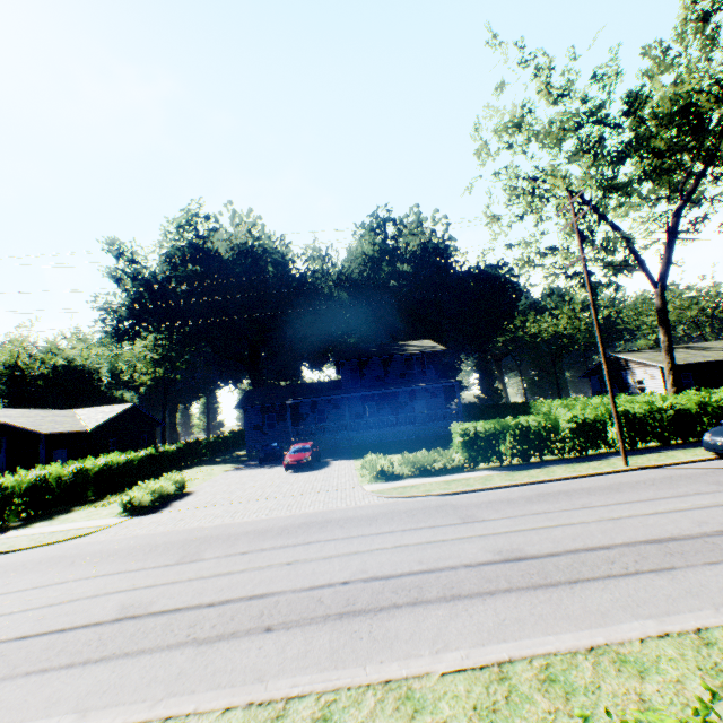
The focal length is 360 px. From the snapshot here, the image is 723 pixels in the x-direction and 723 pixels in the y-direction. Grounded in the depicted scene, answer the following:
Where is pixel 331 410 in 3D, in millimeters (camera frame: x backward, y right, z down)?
(-36281, -3005, 4932)

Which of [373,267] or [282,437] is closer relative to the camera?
[282,437]

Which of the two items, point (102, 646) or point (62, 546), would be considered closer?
point (102, 646)

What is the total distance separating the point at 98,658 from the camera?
5.89m

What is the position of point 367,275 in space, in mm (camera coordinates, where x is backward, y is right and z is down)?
(-59781, 1027, -14291)

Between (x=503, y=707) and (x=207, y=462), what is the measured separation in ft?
128

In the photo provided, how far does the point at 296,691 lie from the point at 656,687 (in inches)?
163

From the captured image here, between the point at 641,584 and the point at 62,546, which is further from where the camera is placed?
the point at 62,546

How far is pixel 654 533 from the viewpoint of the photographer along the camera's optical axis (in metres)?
8.14

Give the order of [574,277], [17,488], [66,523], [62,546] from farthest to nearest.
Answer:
[574,277], [17,488], [66,523], [62,546]

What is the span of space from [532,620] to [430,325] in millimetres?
51635

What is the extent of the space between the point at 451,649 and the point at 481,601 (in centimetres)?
136

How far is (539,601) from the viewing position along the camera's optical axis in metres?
6.06

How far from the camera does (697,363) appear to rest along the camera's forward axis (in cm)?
3534

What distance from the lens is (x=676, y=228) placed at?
20391 mm

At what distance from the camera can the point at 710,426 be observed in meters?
18.3

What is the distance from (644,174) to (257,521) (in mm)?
21608

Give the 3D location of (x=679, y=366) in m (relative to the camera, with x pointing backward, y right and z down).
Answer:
(-35.19, 30.95, 0.49)

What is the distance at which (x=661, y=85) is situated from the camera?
1792cm

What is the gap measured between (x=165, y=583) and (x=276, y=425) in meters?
27.6

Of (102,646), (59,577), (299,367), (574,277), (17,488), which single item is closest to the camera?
(102,646)

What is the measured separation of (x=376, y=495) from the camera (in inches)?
570

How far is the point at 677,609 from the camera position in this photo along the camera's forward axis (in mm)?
5449
